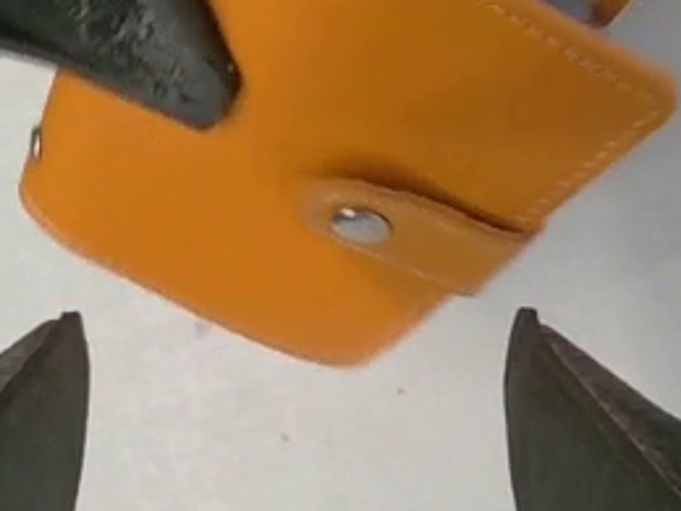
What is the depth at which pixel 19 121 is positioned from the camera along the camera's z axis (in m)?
0.305

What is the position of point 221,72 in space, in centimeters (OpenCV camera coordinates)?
(-1.9, -2.9, 17.5)

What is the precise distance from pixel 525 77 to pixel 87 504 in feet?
0.659

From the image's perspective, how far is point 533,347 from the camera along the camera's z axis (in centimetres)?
13.6

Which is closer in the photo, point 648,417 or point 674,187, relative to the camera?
point 648,417

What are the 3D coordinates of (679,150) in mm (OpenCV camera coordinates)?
(83, -26, 278)

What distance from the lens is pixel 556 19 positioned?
155 millimetres

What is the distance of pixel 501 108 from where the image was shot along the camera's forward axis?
166 millimetres

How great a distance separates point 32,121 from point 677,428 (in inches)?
9.28

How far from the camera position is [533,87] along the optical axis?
162mm

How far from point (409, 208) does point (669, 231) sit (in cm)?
12.0

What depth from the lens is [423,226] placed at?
18.5 cm

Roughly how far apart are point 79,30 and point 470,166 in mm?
65

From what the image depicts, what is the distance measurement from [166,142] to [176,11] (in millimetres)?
31

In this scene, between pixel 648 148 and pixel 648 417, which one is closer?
pixel 648 417

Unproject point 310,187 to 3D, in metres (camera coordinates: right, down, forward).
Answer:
(-0.005, -0.011, 0.187)

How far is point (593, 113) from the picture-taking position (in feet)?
0.533

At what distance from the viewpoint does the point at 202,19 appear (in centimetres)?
17.0

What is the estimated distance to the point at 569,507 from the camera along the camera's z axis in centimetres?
11.7
